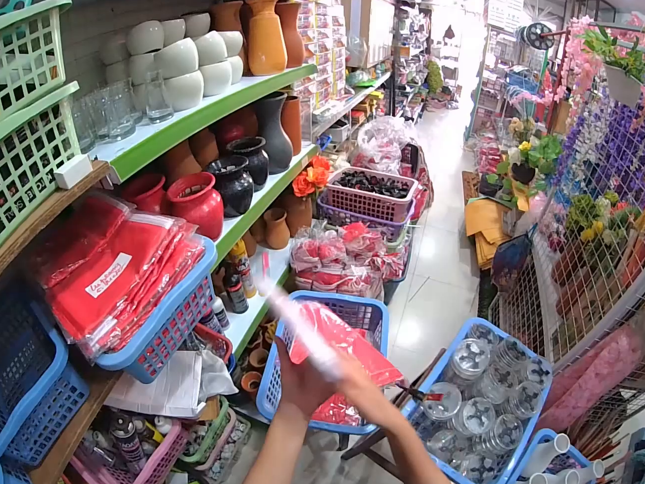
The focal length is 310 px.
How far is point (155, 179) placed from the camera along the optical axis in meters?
0.682

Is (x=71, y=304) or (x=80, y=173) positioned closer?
(x=80, y=173)

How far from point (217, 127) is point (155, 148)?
1.350ft

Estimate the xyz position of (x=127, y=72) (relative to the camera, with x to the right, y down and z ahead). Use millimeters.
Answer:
(-496, -448, 574)

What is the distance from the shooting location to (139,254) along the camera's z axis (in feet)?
1.466

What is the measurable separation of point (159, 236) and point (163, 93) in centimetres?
32.6

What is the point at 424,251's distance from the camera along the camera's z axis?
2.317 metres

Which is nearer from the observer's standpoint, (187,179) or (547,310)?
(187,179)

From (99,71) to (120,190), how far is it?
1.269 feet

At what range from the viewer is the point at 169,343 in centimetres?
48.1

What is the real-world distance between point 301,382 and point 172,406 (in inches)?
16.53

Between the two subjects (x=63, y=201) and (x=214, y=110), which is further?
(x=214, y=110)

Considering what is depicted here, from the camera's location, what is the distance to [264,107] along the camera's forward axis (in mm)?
931

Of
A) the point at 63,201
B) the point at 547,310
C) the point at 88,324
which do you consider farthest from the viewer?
the point at 547,310

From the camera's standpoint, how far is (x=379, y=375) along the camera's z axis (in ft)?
1.516

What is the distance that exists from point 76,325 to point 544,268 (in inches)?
62.84

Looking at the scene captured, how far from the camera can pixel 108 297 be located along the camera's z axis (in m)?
0.379

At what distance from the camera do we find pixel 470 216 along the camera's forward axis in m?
2.166

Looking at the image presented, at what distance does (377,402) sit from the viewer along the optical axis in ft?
1.146

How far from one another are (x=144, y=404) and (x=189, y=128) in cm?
65.9

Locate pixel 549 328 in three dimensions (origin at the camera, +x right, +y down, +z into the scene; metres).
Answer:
(0.891, 0.322, 0.912)

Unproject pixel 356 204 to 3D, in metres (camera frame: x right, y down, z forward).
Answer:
(0.158, -0.174, 1.398)

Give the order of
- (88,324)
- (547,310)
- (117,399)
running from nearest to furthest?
(88,324) < (117,399) < (547,310)
